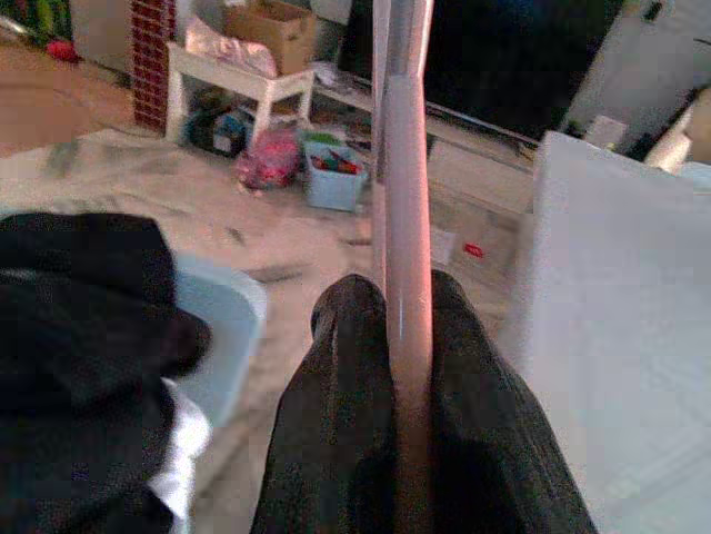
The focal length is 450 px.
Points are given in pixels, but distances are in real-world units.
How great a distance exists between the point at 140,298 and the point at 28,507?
0.164 m

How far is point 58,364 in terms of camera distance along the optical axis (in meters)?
0.232

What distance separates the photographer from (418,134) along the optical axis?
0.086 metres

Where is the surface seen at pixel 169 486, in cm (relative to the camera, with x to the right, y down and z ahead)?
(-10.7, 13.1, 26.0)

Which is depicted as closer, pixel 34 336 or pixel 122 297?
pixel 34 336

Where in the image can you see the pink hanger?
(402, 166)

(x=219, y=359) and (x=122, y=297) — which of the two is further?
(x=219, y=359)

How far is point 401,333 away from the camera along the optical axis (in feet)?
0.221

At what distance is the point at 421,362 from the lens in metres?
0.066

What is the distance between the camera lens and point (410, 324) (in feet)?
0.222

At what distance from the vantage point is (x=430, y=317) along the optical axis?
6.9 cm

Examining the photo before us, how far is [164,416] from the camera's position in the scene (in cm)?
27.7

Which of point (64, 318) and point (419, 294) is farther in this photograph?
point (64, 318)

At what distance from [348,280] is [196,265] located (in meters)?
0.313

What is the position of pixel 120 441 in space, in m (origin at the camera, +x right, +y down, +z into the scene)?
(-0.119, 0.093, 0.230)

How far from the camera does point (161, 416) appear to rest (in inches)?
10.78

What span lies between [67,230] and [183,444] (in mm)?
186
